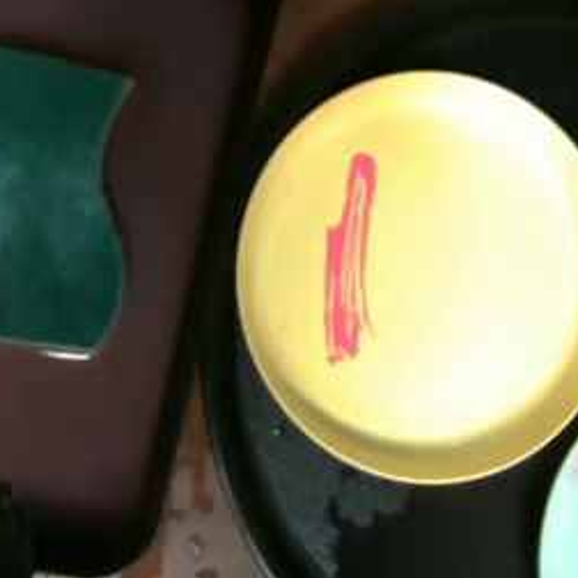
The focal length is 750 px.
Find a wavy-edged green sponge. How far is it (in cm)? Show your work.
Location: (33, 200)
Edges: (24, 343), (38, 54)
Apparent size = √((38 - 24)² + (343 - 54)²) = 289 px
Actual size ≈ 11.5 cm
Depth = focal length · actual size / apparent size = 750 · 11.5 / 289 = 29.8 cm
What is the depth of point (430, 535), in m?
0.346
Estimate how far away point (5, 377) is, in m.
0.311
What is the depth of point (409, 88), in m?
0.342
